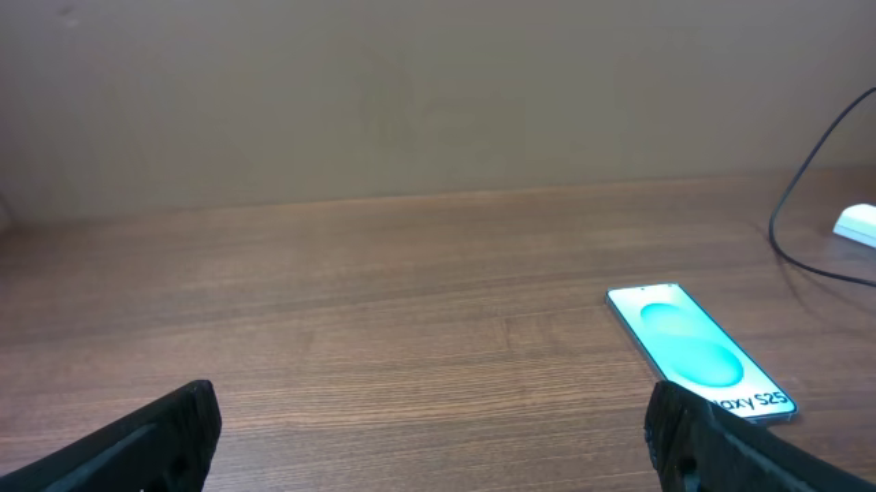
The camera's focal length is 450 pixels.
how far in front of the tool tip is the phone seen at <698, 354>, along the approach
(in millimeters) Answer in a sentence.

In the gripper's forward direction, the gap from the tips to the phone seen at <698, 354> measures 185 millimeters.

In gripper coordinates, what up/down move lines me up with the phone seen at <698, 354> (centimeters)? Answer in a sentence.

The up/down offset of the phone seen at <698, 354> from the tool axis, in the end effector's frame, is 14.0 centimeters down.

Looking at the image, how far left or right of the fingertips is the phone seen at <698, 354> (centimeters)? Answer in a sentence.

The TCP must translate sideways to align with the phone seen at <698, 354>, by 19.1 centimeters right.

